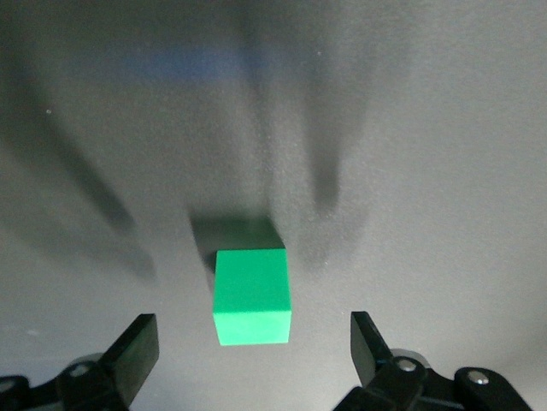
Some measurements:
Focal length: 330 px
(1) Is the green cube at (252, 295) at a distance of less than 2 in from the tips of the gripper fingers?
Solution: yes
